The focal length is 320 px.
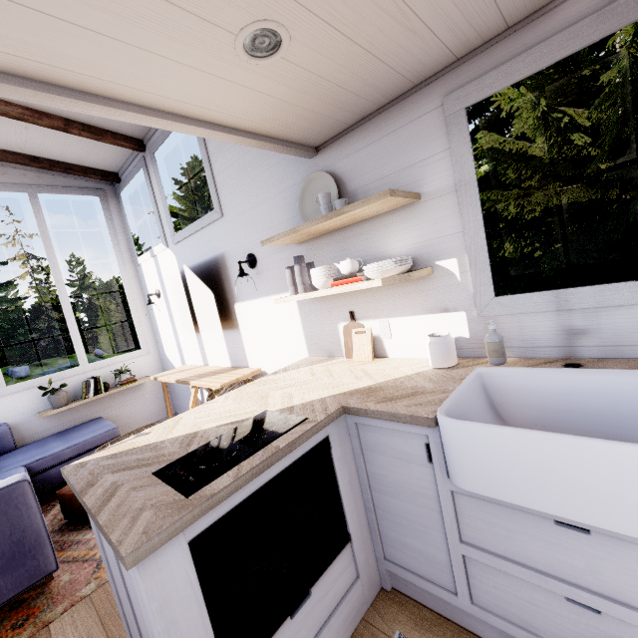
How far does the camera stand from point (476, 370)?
159 centimetres

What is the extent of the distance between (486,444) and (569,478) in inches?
9.0

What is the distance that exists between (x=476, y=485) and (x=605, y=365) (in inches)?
32.1

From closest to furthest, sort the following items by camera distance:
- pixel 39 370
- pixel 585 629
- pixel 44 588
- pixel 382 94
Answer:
1. pixel 585 629
2. pixel 382 94
3. pixel 44 588
4. pixel 39 370

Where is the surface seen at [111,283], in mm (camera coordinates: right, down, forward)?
(-46505, -7918, 71375)

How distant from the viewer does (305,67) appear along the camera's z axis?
1391mm

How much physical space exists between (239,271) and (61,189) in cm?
337

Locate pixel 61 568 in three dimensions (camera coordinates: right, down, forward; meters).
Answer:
(-1.91, 1.85, 2.36)

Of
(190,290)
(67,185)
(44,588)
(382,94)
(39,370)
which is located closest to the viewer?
(382,94)

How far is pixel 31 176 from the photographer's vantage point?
4.11m

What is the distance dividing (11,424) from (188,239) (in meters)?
3.06

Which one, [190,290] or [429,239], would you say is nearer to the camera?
[429,239]

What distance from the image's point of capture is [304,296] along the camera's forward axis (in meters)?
2.15

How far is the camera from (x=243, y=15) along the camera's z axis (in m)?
1.07

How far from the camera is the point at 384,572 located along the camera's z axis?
66.0 inches

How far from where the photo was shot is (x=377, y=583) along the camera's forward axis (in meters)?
1.69

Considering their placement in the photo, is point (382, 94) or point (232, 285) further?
point (232, 285)

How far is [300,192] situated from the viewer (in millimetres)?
2375

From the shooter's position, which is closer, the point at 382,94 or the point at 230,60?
the point at 230,60

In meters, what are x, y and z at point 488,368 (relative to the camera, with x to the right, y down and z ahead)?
(0.85, 0.25, 1.59)

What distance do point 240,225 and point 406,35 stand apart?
2.03m

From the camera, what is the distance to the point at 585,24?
4.13ft

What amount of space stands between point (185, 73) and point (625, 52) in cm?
425
